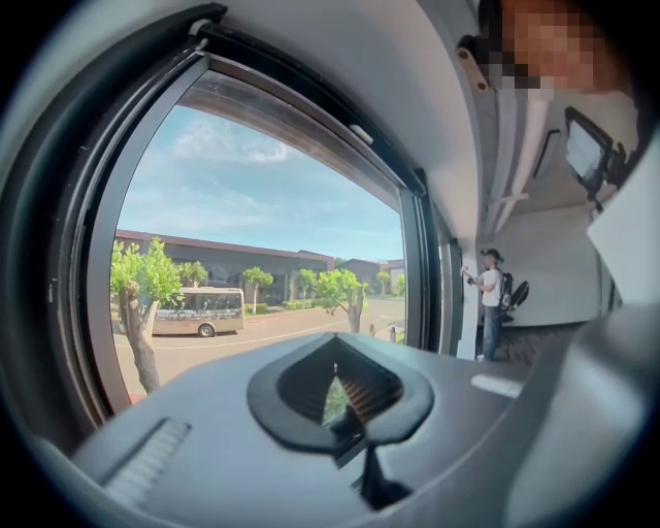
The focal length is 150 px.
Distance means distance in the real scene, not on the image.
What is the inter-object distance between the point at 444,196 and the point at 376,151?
678 millimetres

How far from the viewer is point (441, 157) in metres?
0.48

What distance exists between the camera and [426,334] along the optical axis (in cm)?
53.2

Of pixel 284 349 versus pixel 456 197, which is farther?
pixel 456 197

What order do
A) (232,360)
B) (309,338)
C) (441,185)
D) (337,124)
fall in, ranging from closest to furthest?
(232,360), (309,338), (337,124), (441,185)

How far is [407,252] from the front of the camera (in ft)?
1.95

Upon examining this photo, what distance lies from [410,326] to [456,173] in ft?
2.35

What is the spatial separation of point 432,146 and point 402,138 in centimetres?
12.7

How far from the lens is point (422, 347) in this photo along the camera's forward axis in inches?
20.86

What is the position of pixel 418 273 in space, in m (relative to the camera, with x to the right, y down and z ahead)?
(0.345, 0.049, 0.570)

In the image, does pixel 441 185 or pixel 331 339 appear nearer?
pixel 331 339

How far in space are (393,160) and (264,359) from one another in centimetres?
52.3

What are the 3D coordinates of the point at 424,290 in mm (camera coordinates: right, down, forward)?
(365, 113, 553)

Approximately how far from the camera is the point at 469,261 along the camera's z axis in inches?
73.49

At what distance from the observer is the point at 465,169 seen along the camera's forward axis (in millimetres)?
508

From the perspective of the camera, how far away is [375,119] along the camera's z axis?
368 mm

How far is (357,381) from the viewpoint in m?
0.08

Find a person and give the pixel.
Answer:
(489, 300)
